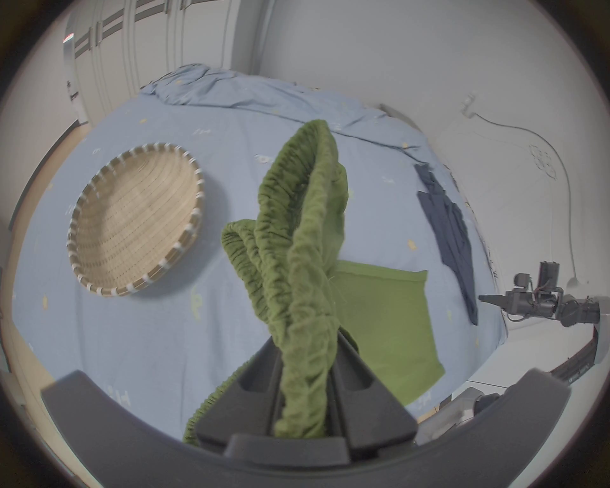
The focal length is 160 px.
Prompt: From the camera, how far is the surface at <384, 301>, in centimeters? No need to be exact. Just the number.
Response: 30

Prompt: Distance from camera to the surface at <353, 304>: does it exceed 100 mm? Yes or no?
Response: Yes.

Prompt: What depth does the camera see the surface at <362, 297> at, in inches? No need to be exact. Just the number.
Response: 11

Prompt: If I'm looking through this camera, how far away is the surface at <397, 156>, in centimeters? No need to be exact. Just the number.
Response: 63

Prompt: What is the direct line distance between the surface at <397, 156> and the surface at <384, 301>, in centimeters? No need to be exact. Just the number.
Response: 66

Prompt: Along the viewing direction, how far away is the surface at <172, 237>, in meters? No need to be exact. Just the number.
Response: 0.24

